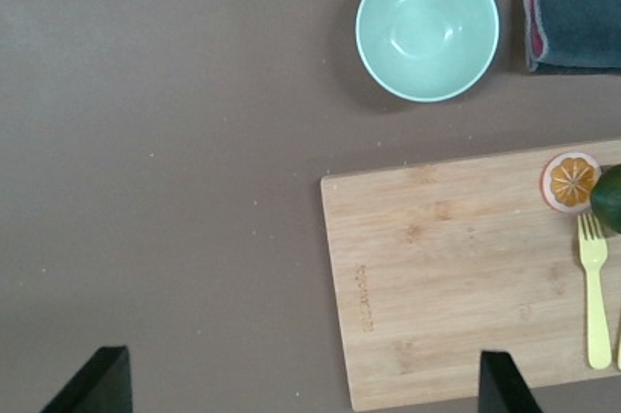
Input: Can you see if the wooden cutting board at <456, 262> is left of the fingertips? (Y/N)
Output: N
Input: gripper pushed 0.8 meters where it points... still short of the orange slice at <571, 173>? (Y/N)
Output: N
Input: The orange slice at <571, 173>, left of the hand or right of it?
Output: Right
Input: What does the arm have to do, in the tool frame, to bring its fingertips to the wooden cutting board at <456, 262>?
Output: Right 0.116 meters, down 0.094 meters, forward 0.392 meters
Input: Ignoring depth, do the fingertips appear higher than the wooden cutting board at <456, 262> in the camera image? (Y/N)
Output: N
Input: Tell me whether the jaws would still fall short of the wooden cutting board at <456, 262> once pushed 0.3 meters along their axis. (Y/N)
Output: Y
